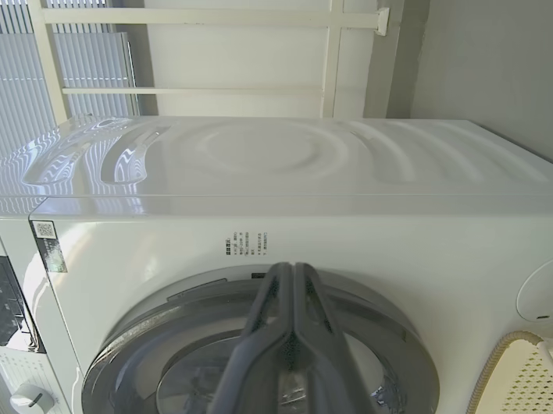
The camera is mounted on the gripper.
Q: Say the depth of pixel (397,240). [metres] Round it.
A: 0.42 metres.
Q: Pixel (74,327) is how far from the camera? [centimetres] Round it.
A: 47 centimetres.
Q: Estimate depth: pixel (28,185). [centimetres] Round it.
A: 47 centimetres.
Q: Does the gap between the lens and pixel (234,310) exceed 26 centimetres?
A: Yes.
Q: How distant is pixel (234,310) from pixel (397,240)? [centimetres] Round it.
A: 20 centimetres.
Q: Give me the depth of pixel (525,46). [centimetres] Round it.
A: 65 centimetres.
